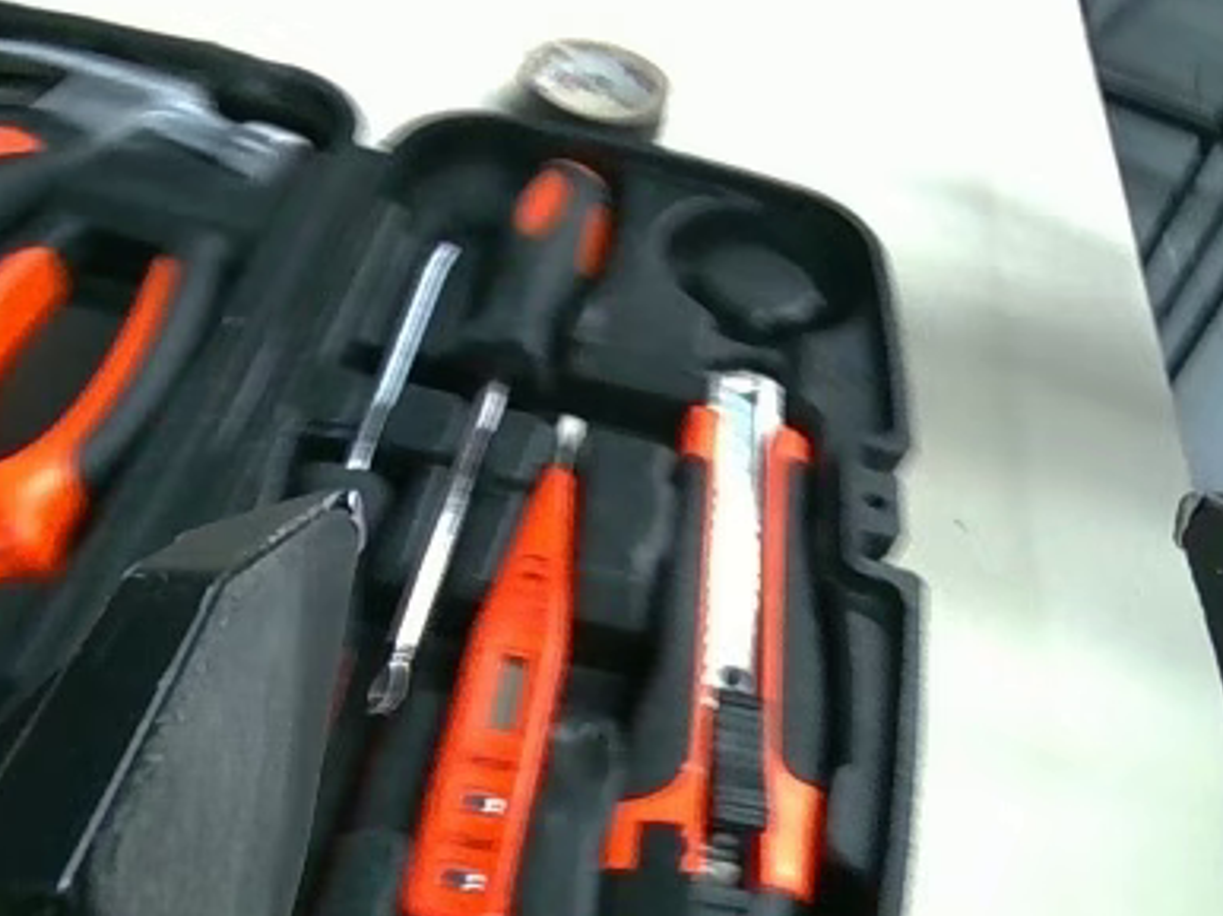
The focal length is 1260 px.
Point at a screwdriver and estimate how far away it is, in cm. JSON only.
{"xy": [461, 873], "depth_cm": 20.4}
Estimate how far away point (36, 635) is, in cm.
21.3
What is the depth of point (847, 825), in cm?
22.8
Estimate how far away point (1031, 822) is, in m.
0.26
